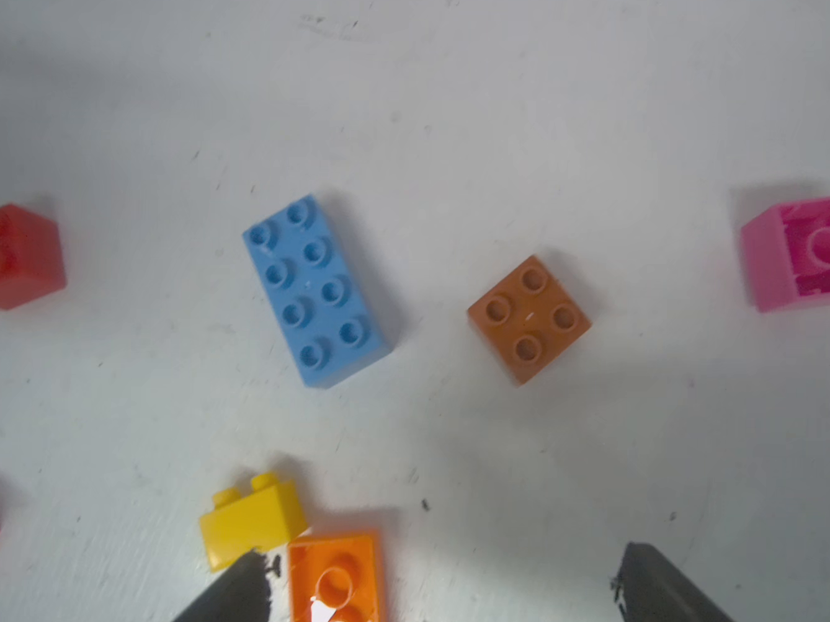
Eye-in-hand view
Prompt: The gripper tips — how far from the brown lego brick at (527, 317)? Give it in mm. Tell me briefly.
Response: Roughly 83 millimetres.

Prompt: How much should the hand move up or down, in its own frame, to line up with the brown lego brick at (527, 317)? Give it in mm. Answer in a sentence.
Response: The up/down move of the end effector in its own frame that lines it up with the brown lego brick at (527, 317) is 26 millimetres up.

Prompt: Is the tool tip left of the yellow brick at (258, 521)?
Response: Nope.

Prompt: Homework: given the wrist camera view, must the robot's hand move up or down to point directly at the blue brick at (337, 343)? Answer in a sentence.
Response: Go up to aim at the blue brick at (337, 343).

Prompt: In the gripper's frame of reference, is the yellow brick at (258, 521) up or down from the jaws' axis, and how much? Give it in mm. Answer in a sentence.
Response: The gripper's vertical error to the yellow brick at (258, 521), expressed in its own frame, is 37 millimetres down.

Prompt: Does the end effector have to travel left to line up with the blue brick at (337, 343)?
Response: Yep.

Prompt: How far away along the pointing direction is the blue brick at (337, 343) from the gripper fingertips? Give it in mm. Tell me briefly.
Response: Close to 72 millimetres.

